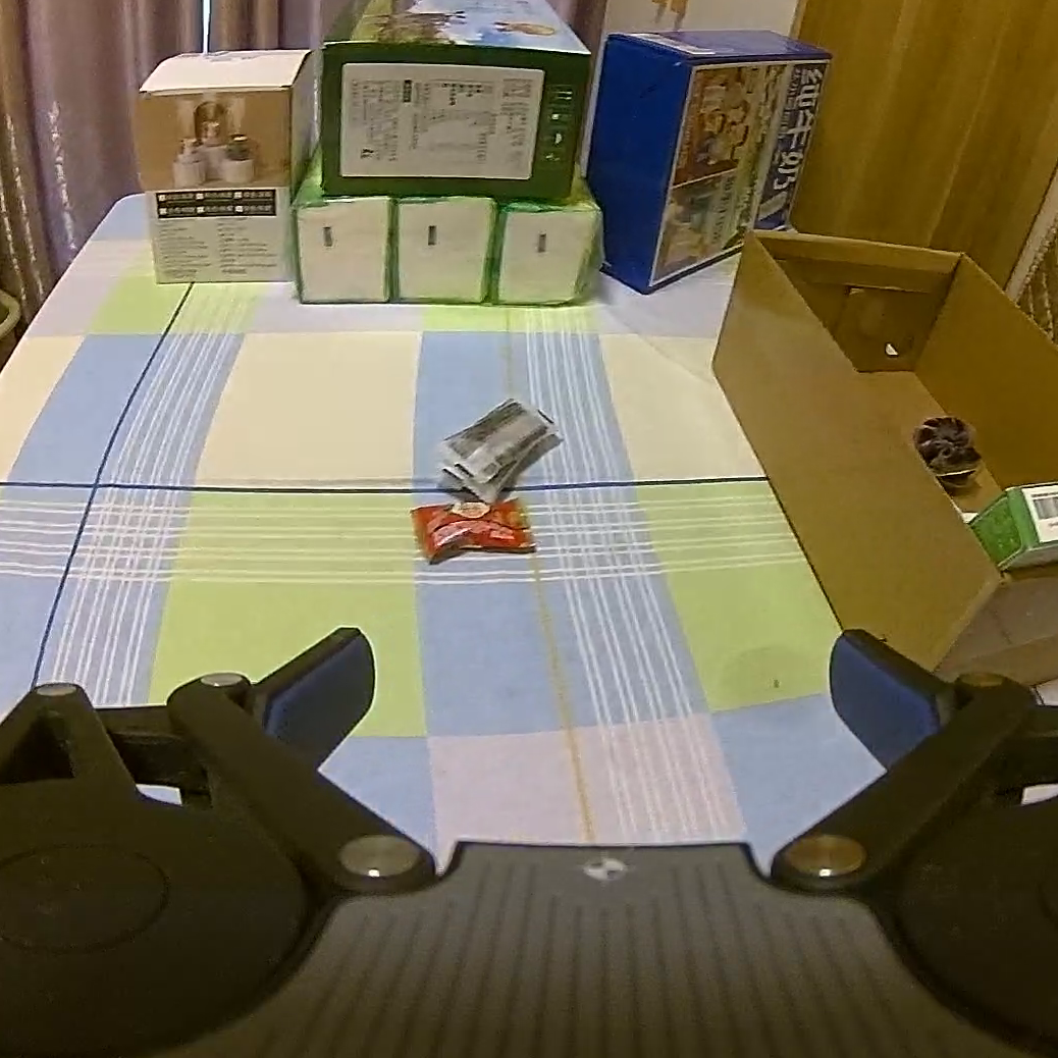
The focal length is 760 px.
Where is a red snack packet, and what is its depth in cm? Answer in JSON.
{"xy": [474, 528], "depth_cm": 43.8}
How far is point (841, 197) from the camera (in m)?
0.91
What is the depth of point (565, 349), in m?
0.61
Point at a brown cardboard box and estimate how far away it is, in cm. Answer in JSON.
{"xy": [839, 459], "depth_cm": 43.6}
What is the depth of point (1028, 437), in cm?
53.1
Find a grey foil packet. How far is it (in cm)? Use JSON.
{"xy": [499, 442], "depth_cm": 48.3}
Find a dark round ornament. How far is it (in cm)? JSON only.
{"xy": [949, 451], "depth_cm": 53.7}
